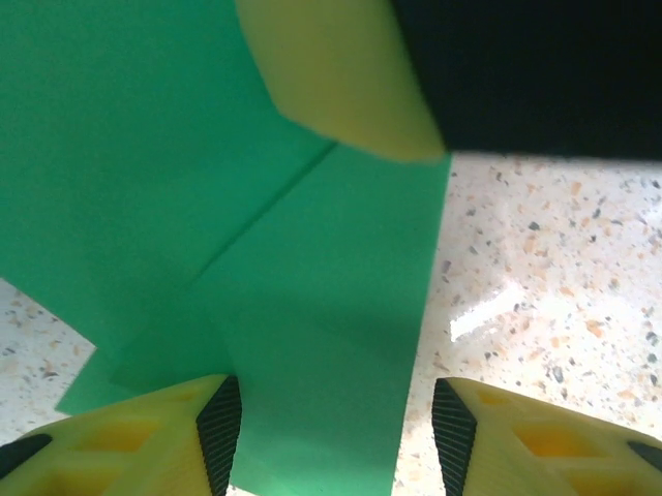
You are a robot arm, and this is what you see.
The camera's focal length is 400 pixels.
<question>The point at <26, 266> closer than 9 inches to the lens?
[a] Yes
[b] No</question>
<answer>[a]</answer>
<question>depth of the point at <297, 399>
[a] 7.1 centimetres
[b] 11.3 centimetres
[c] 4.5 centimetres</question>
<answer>[b]</answer>
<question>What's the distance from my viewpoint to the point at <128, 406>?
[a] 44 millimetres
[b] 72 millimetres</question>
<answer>[b]</answer>
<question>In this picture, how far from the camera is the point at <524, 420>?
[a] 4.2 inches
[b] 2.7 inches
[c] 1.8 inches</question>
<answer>[b]</answer>
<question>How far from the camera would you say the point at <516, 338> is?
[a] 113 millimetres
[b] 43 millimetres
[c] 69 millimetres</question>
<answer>[a]</answer>
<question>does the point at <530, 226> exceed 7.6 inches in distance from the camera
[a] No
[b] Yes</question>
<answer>[a]</answer>
